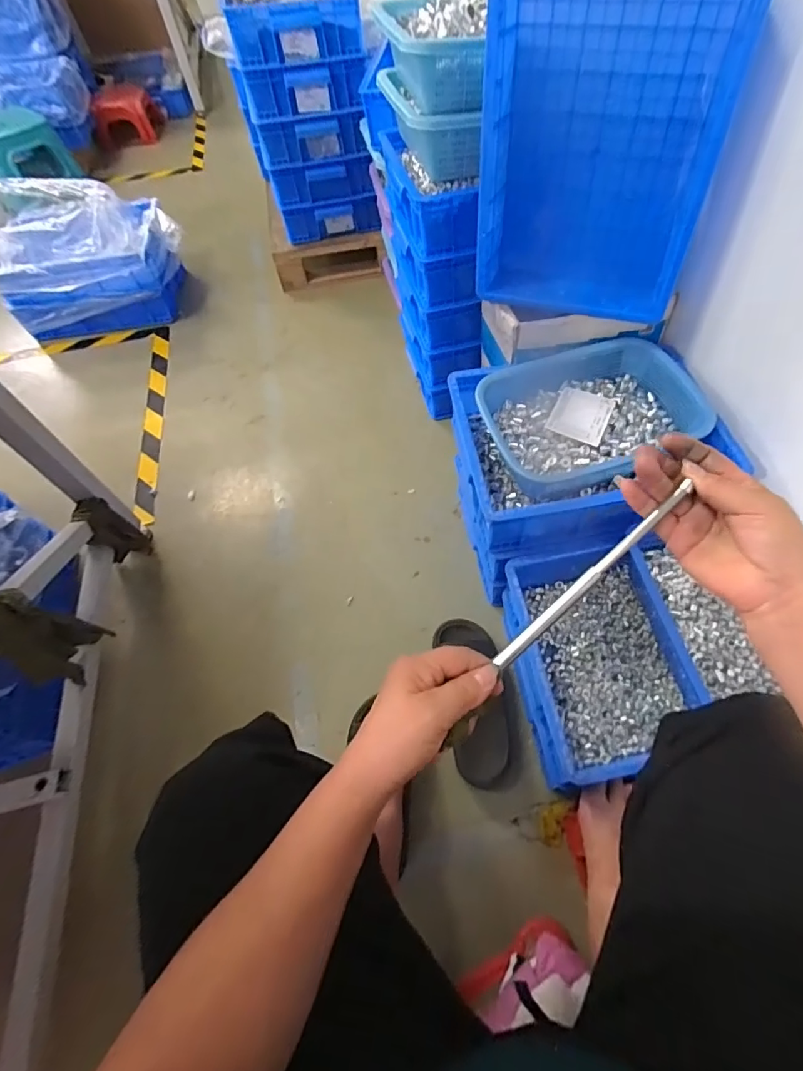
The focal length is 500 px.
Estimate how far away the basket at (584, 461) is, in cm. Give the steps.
Edges: (495, 448), (696, 384)
Real size ≈ 34.6 cm
Apparent size = √((696 - 495)² + (448 - 384)²) = 211 px
Depth = focal length · real size / apparent size = 500 · 34.6 / 211 = 82.0 cm
